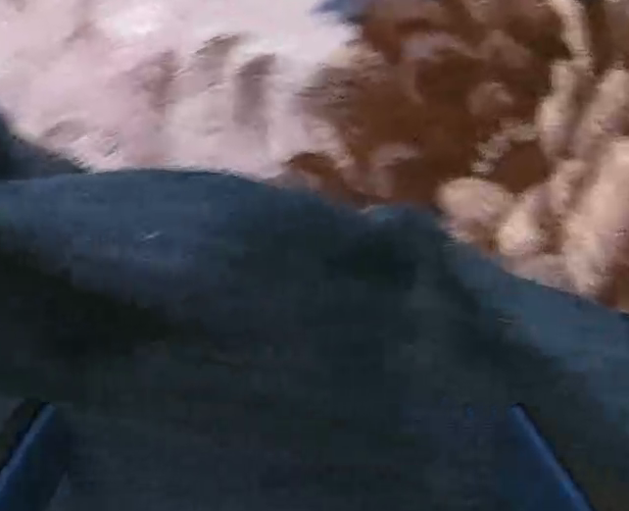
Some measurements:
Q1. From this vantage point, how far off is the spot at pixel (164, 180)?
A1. 5.0in.

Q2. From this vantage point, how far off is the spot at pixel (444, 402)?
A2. 6.0in.

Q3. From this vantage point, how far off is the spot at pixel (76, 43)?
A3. 7.0in.

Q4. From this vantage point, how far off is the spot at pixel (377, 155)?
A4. 7.2in.

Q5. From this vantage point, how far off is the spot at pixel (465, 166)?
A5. 7.3in.

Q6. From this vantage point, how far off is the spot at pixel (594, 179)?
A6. 7.2in.

